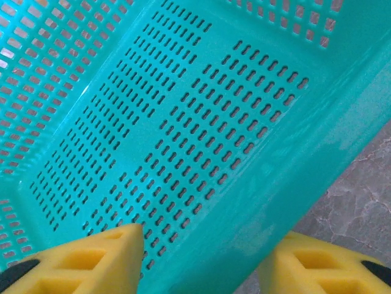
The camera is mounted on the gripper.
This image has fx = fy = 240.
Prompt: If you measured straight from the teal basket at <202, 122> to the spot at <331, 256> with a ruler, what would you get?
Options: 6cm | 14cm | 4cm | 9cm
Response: 14cm

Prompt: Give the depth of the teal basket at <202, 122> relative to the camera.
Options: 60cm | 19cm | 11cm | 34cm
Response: 19cm

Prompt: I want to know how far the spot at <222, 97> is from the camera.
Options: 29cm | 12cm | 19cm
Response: 19cm

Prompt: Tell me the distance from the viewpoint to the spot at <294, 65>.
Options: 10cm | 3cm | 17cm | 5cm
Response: 17cm

